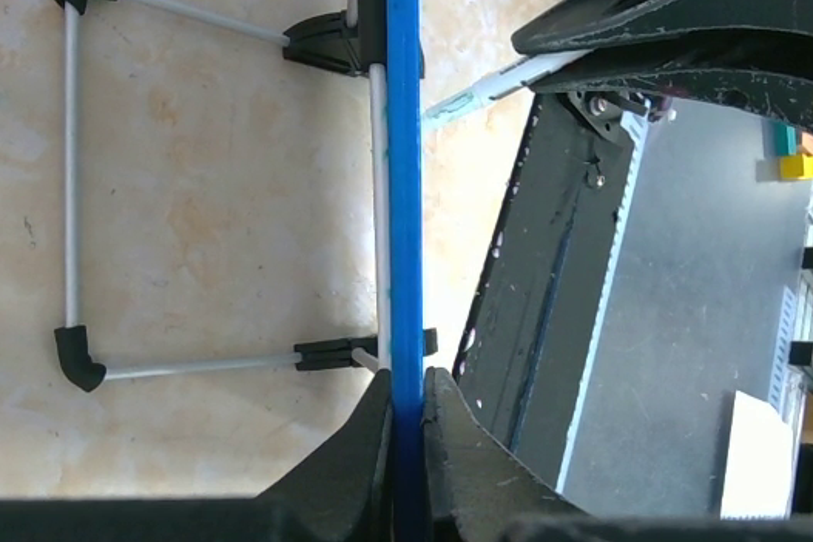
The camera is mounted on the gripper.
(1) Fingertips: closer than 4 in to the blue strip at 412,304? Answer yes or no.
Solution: yes
